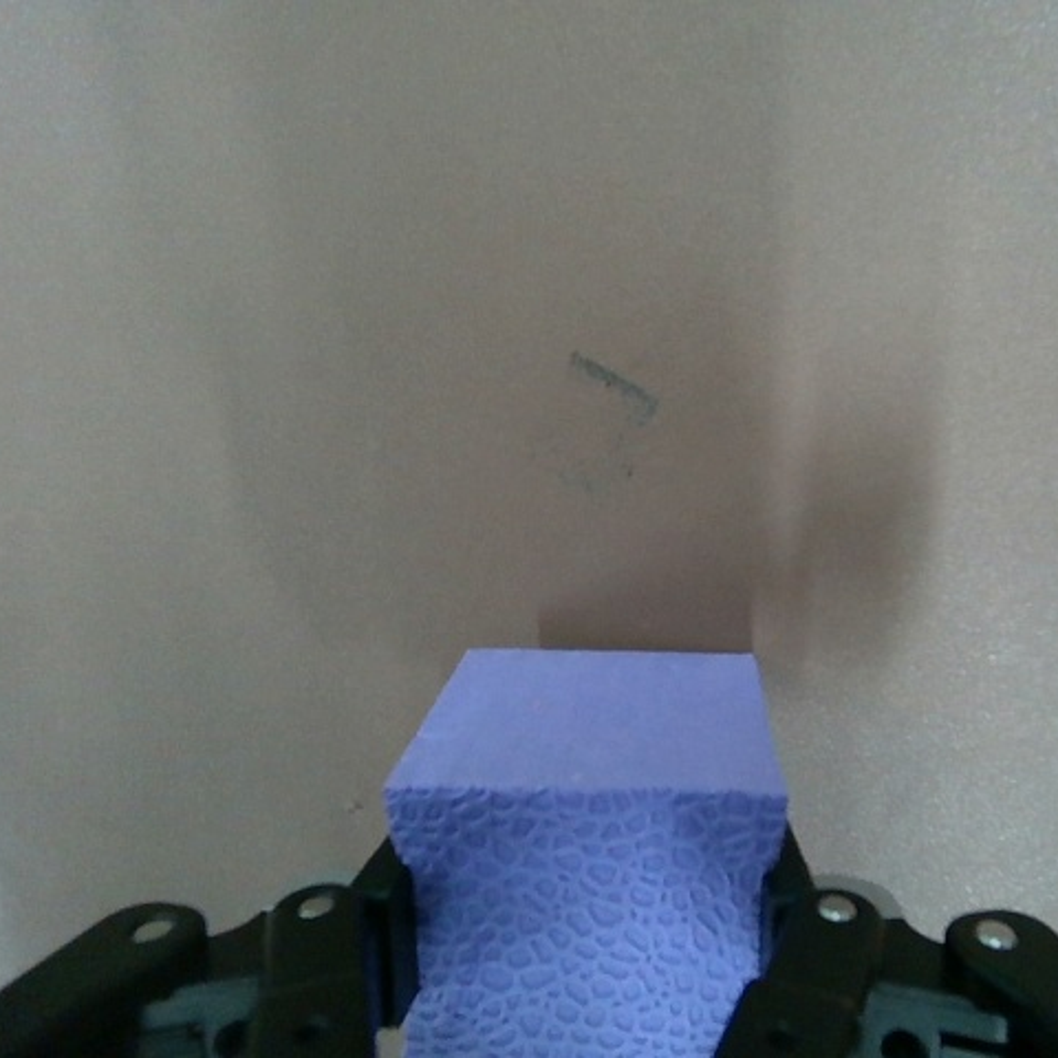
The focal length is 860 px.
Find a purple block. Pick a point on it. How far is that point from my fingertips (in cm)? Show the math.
Where the fingertips would meet: at (599, 861), depth: about 16.4 cm
Purple block: at (589, 803), depth: about 12.4 cm
Ahead = object depth - fingertip depth = 12.4 - 16.4 = -4.0 cm
Right of the fingertips: about 0.1 cm
Down from the fingertips: about -2.4 cm
Distance = sqrt(ahead^2 + right^2 + down^2) = sqrt((-4.0)^2 + 0.1^2 + (-2.4)^2) = 4.7 cm
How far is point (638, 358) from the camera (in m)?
0.167
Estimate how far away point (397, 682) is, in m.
0.195
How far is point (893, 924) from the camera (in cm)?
11.8
